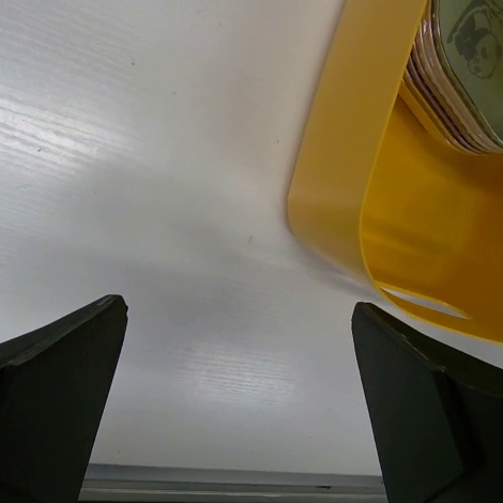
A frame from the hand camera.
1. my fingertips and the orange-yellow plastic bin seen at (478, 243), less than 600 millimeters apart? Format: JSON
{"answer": true}
